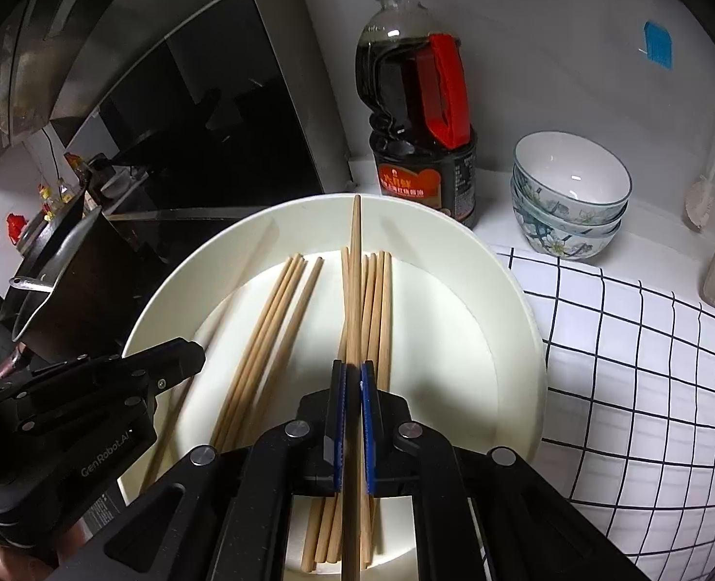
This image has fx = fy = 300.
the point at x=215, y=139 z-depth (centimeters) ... 32
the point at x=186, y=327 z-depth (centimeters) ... 25
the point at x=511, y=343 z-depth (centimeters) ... 15
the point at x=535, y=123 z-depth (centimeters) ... 24
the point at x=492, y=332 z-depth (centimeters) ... 18
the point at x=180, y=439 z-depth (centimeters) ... 19
